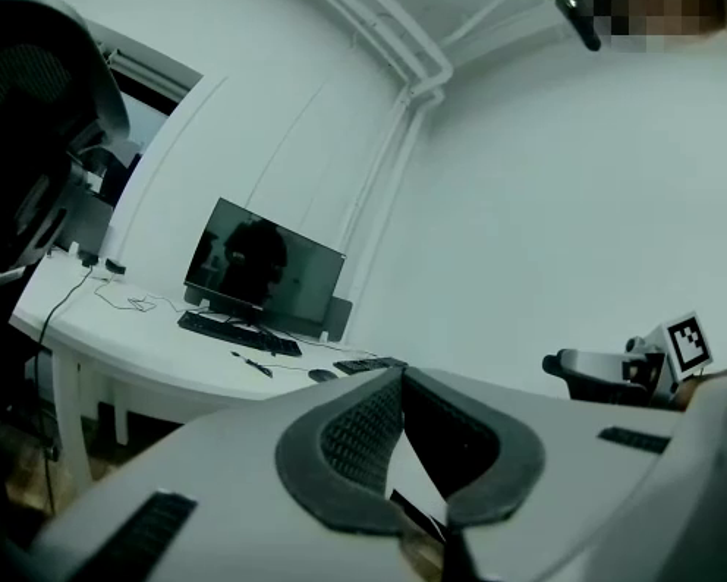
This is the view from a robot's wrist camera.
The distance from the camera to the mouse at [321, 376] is 27.9 in.
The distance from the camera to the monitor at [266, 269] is 36.2 in.
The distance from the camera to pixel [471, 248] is 42.0 in.
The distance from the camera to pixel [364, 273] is 54.0 in.
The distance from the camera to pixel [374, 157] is 51.4 in.
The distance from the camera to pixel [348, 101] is 46.5 in.
